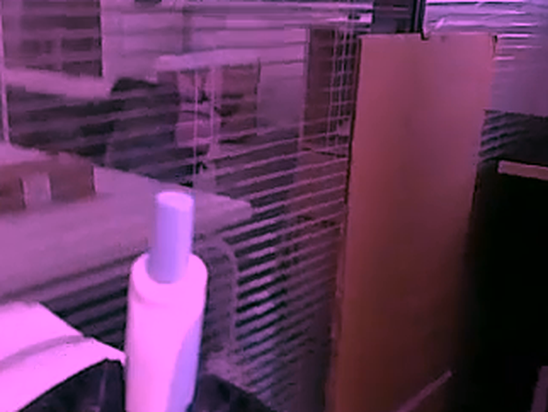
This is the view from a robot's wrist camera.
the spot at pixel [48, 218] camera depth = 86.4 centimeters.
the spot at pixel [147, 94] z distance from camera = 93.6 centimeters.
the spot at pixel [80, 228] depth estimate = 90.1 centimeters.
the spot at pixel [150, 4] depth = 91.2 centimeters.
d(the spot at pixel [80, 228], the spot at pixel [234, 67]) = 30.7 centimeters.
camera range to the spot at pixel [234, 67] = 103.8 centimeters.
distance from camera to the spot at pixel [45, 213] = 85.9 centimeters.
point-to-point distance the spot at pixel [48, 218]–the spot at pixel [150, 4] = 27.8 centimeters.
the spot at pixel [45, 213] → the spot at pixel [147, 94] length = 19.5 centimeters.
